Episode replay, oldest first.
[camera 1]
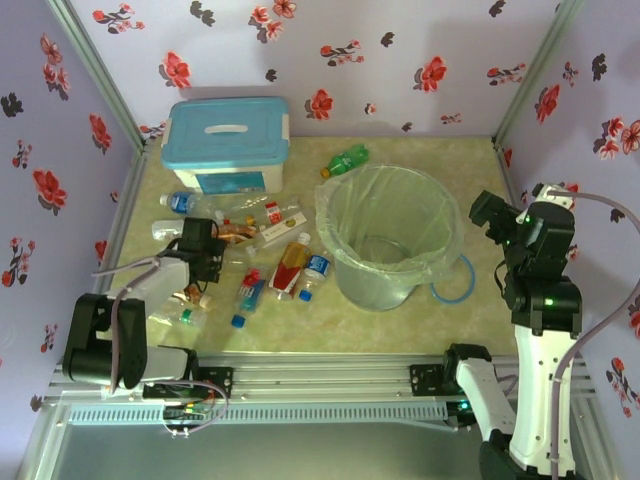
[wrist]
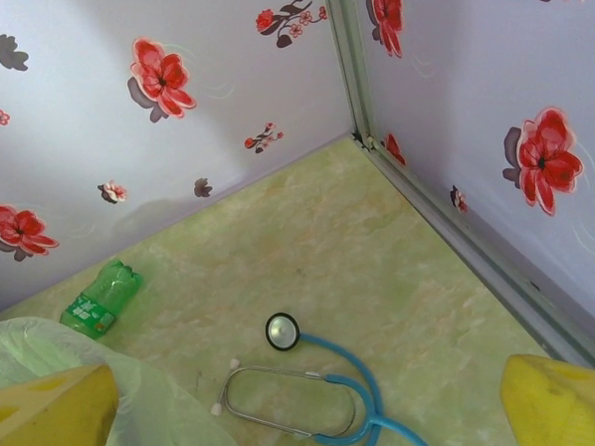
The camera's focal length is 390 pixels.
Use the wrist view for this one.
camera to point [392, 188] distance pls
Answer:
58.8 centimeters
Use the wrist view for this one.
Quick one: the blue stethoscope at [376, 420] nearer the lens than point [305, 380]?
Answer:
yes
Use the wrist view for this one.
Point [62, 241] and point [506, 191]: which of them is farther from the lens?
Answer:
point [62, 241]
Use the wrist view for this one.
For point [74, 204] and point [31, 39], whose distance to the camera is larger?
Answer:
point [74, 204]
